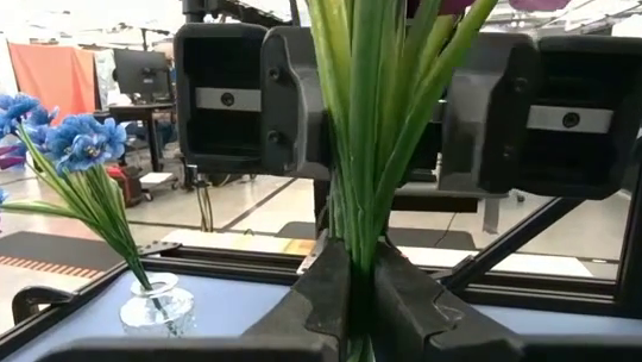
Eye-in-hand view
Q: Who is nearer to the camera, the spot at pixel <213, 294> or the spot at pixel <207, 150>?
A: spot at pixel <207, 150>
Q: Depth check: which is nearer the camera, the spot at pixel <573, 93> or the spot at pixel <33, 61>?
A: spot at pixel <573, 93>
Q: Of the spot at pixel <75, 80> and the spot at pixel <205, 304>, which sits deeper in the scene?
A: spot at pixel <75, 80>
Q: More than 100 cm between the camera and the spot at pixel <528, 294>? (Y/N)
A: N
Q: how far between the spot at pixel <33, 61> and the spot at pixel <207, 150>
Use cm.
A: 545.9
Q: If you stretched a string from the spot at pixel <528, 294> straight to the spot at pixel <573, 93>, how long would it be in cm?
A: 44.2
